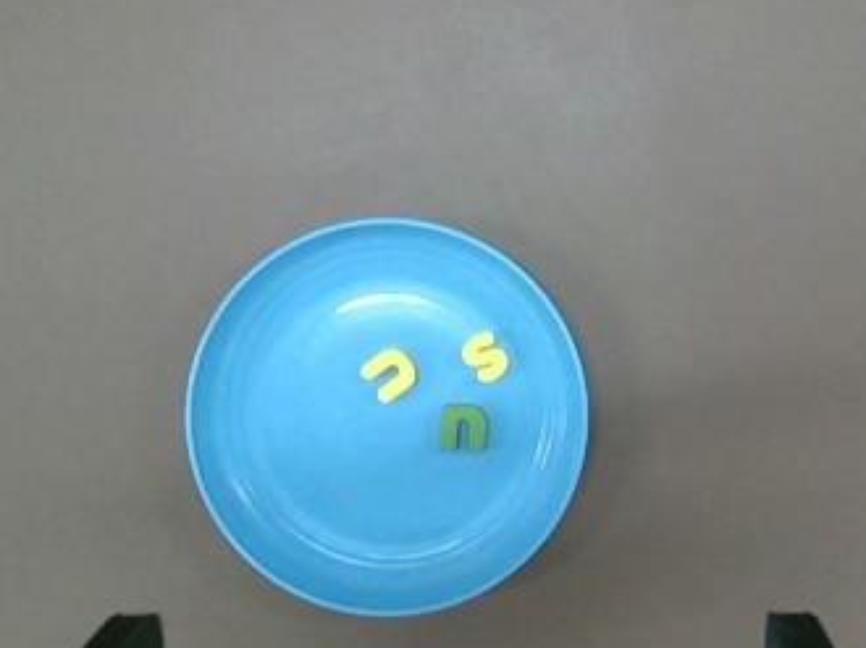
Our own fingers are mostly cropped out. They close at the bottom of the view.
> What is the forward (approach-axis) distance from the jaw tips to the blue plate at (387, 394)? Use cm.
34.8 cm
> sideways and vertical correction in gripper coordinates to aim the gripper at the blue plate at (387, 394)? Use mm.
left 64 mm, down 41 mm
